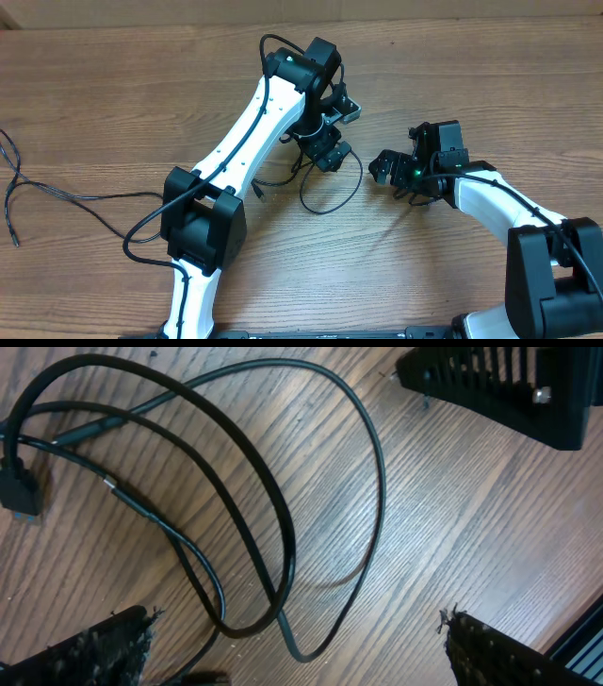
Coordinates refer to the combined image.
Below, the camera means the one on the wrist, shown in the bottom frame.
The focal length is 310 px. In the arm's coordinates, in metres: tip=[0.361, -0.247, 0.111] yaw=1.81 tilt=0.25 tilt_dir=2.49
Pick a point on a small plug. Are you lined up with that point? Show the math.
Small plug: at (19, 497)
Spot straight below the gripper: (266, 516)
Offset right in the picture ≈ -0.134 m
Offset up in the picture ≈ 0.021 m
Picture right, in the arm's axes = (cos(yaw), sin(yaw)) = (cos(1.81), sin(1.81)) = (-0.237, 0.972)
Picture up, in the arm's axes = (-sin(yaw), cos(yaw)) = (-0.972, -0.237)
Move = offset right * picture right + offset up * picture up = -0.134 * (-0.237, 0.972) + 0.021 * (-0.972, -0.237) = (0.011, -0.135) m
Target = tip + move = (0.361, -0.247) + (0.011, -0.135) = (0.372, -0.382) m
Distance to move = sqrt(0.011^2 + (-0.135)^2) = 0.135 m
Lined up (within 0.02 m)? 0.135 >= 0.02, so no
